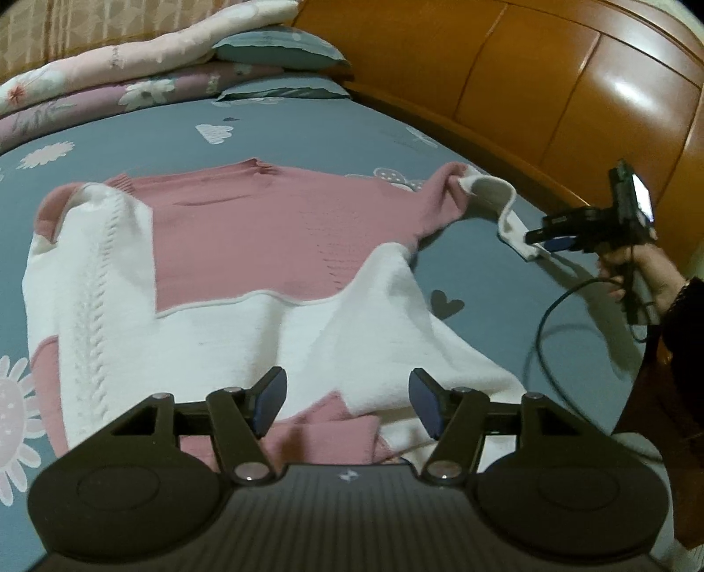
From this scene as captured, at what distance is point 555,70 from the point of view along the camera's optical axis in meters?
0.47

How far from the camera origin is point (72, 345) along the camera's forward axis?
0.509ft

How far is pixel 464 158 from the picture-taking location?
2.301 feet

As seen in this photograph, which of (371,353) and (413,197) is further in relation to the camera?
(413,197)

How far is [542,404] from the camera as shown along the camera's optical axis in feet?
0.27

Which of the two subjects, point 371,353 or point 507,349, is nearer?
point 371,353

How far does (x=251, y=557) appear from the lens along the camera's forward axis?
37mm

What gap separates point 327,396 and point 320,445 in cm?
3.3

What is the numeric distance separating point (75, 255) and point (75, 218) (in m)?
0.07

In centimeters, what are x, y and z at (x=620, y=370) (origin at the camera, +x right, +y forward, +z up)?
(34.2, 30.2, -9.2)

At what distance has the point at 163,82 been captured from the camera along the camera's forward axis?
0.66m

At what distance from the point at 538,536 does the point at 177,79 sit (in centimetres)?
104.9

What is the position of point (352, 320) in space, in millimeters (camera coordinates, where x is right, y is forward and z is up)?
(2, 228, -16)

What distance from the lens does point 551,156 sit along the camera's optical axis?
54.2cm

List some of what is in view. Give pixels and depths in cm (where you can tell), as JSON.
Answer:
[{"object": "blue-grey bed sheet", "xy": [334, 132], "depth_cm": 65.1}, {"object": "black cable", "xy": [538, 336]}, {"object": "curved wooden headboard", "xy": [549, 80], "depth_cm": 48.6}]

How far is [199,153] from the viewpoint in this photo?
0.46 meters

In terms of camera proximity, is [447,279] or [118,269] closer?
[118,269]

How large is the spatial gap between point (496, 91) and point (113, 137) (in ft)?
2.77
